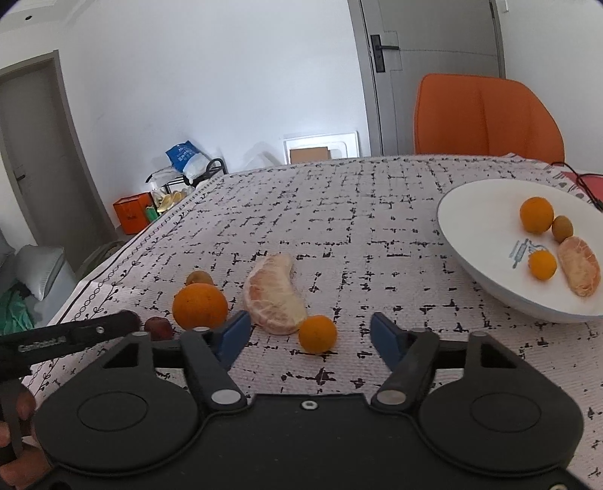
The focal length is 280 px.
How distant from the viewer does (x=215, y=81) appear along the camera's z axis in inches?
60.64

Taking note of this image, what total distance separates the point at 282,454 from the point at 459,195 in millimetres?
269

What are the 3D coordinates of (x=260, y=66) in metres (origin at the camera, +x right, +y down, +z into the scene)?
(-0.304, -1.116, 1.444)

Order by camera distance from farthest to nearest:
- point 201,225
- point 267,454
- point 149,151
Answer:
point 149,151
point 201,225
point 267,454

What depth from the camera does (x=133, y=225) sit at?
217.6 centimetres

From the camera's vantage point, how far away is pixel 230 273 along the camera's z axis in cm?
26.5

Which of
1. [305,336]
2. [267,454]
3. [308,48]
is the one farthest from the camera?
[308,48]

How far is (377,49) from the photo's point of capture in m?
1.25

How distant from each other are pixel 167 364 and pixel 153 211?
2.28 meters

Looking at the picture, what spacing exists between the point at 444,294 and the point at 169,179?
6.610 ft

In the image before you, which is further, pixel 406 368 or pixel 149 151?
pixel 149 151

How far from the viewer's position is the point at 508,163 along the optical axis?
380 millimetres

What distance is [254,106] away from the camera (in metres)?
1.61

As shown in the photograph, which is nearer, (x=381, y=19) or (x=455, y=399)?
(x=455, y=399)

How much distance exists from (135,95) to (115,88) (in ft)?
0.84

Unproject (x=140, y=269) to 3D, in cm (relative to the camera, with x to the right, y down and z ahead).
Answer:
(-20.6, 2.5, 29.8)

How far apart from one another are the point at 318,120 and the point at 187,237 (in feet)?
4.82

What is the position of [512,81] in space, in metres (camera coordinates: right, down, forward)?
(0.591, -0.487, 0.549)

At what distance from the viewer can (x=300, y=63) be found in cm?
139.5

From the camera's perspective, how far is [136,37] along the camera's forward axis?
1.35 meters

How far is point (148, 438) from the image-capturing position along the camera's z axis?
0.124 ft

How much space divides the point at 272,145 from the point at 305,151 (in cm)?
23.7

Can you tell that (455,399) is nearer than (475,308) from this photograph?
Yes
